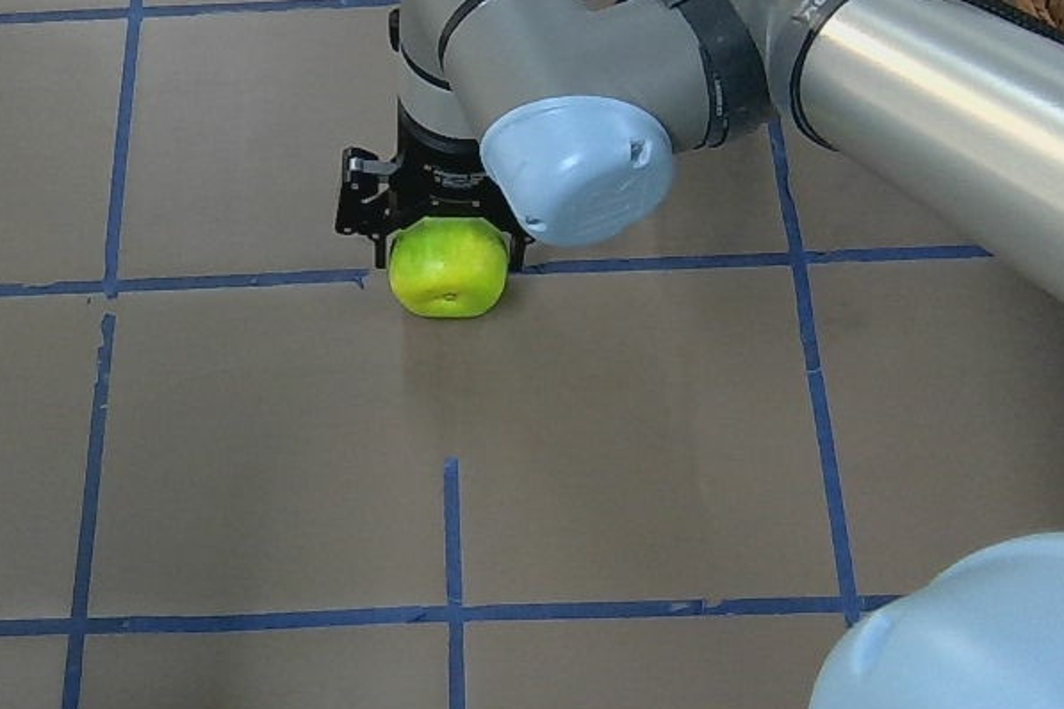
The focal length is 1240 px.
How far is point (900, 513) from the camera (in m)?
0.797
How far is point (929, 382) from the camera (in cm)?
83.1
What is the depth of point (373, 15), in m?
0.982
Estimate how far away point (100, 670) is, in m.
0.783
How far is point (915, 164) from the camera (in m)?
0.462
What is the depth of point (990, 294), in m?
0.859
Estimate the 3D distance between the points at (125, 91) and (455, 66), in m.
0.458
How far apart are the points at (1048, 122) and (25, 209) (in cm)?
72.0
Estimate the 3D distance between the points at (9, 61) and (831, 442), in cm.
68.0
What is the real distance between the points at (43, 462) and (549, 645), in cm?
35.6
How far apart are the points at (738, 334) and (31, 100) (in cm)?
56.1
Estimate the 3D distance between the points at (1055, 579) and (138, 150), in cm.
79.9
